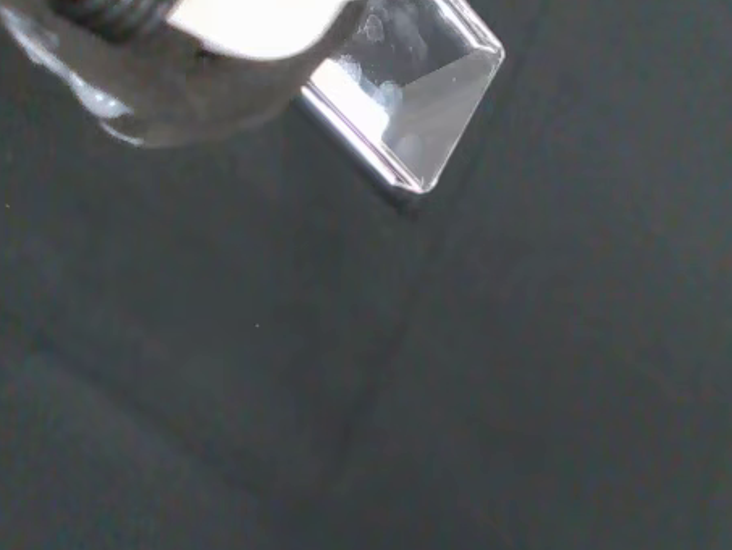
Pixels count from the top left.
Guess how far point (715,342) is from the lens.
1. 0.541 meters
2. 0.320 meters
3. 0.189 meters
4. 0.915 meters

1.

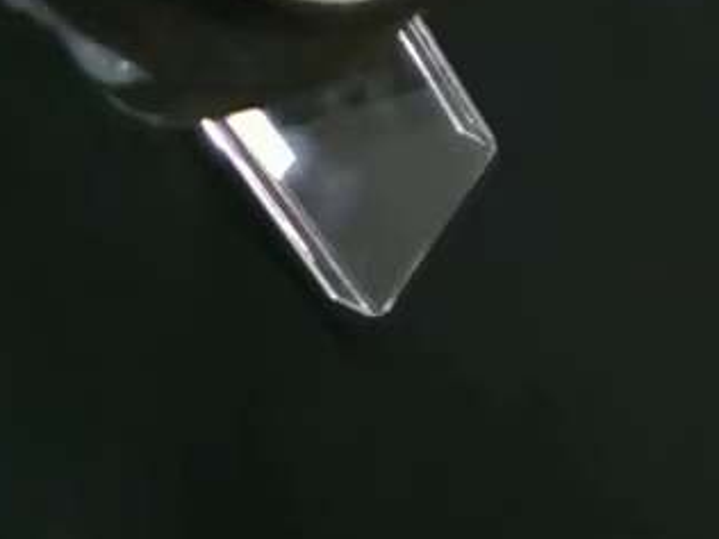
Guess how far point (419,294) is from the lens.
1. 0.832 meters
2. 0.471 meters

2.

